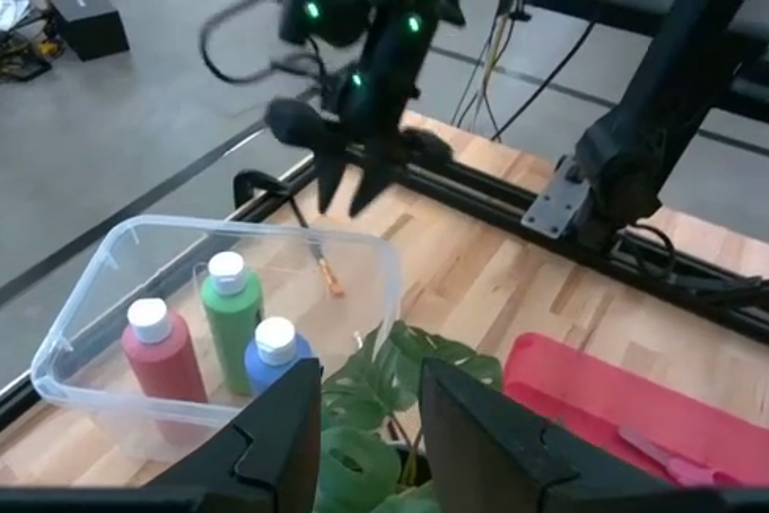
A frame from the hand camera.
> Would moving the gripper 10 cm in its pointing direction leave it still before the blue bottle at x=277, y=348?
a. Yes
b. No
a
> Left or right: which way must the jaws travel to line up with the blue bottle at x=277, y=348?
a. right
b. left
b
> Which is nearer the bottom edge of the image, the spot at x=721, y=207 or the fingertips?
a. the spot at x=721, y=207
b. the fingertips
b
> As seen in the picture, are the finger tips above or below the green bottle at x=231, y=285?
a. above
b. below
b
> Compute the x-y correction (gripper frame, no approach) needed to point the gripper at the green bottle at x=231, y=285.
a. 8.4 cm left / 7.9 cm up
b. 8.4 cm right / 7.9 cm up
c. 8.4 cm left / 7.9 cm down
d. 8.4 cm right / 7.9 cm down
c
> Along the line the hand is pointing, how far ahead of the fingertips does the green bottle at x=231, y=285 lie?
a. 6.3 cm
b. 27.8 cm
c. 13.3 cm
b
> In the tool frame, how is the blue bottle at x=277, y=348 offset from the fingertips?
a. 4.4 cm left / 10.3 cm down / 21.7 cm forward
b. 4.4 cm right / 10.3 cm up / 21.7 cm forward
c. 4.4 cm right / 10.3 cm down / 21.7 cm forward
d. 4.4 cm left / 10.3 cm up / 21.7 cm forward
a
